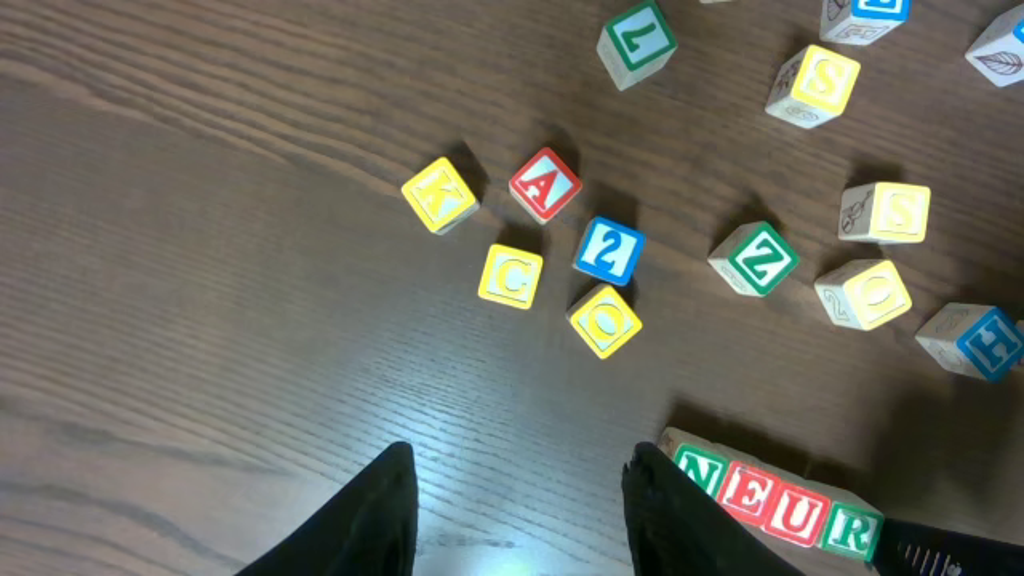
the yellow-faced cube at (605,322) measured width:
2.9 cm.
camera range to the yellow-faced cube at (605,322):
28.1 cm.
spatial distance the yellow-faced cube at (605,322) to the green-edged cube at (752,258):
8.6 cm.
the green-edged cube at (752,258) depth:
27.8 cm.
